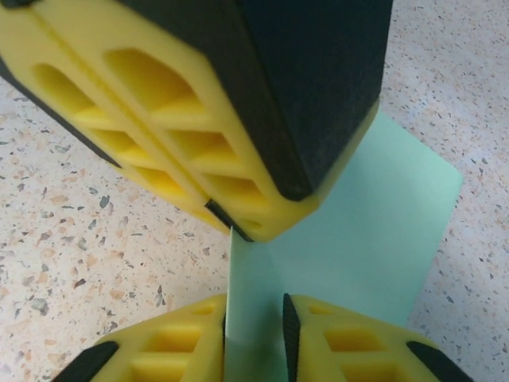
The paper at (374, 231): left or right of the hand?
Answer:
right
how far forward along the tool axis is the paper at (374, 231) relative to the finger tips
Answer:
4.7 centimeters
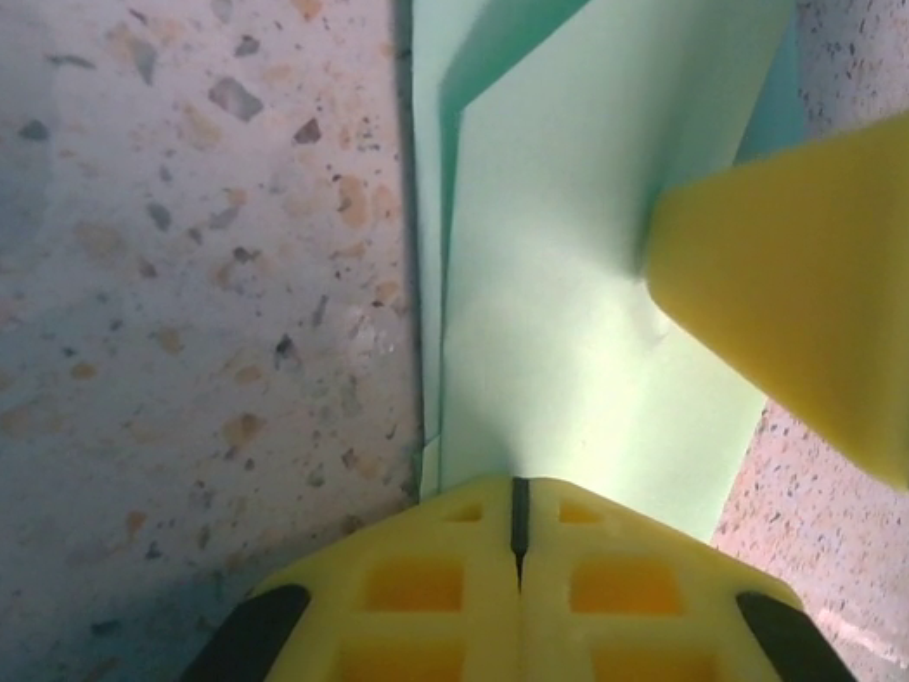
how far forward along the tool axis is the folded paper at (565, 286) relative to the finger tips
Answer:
1.4 centimeters
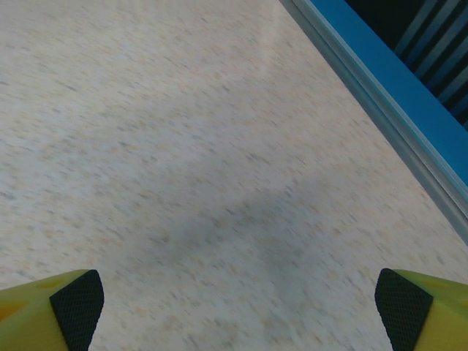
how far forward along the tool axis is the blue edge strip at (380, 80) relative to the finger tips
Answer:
23.2 centimeters
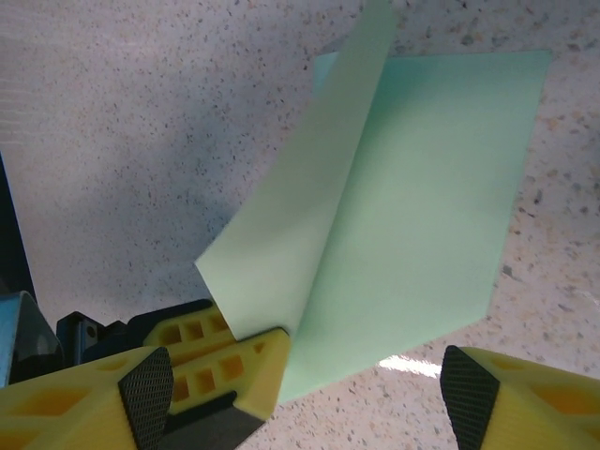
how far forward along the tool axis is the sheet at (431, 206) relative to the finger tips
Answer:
6.9 centimeters
